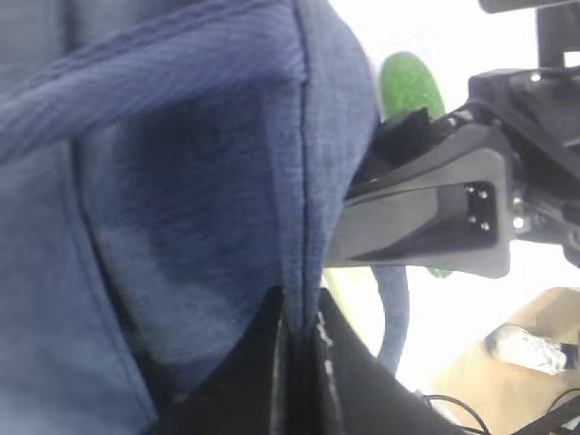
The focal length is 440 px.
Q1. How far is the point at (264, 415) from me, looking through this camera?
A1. 6.4 cm

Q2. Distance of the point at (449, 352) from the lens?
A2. 40.8 cm

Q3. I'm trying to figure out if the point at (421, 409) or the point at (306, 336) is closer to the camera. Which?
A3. the point at (421, 409)

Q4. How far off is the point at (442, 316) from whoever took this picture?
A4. 40.6 cm

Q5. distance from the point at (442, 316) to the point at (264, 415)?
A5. 37.7 cm

